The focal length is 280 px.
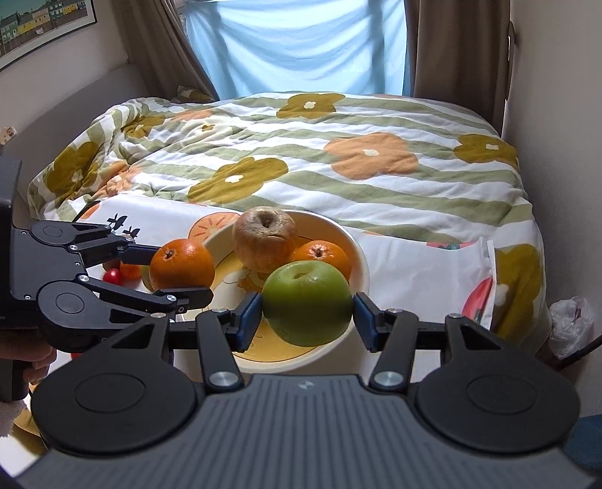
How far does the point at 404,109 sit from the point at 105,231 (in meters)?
1.071

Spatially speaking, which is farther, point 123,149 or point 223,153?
point 123,149

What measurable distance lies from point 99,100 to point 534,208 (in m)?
2.157

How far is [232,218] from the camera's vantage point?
0.401m

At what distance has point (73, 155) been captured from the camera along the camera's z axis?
833 mm

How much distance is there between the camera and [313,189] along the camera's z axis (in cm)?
70.9

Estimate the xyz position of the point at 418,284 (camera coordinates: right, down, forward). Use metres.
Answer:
(0.123, 0.057, 0.281)

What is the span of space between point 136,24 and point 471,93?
6.568 feet

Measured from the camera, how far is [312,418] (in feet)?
0.151

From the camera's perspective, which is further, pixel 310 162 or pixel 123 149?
pixel 123 149

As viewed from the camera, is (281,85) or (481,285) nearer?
(481,285)

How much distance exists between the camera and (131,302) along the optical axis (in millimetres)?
147

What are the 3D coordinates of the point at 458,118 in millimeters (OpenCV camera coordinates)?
(615, -452, 929)

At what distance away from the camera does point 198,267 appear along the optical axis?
21.0cm

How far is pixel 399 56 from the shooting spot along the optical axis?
47.26 inches

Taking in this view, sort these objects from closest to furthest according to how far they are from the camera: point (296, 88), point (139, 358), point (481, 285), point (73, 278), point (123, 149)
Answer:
point (139, 358) → point (73, 278) → point (481, 285) → point (123, 149) → point (296, 88)

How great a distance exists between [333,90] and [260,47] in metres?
0.497

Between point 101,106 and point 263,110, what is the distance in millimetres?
999

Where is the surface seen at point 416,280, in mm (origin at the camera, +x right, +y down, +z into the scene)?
(122, 53, 285)

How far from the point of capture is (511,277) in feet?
1.396

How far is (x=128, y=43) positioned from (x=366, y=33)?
152.0 centimetres

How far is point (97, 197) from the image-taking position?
90.5cm

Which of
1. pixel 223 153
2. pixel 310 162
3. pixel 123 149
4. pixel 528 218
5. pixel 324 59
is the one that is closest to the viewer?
pixel 528 218
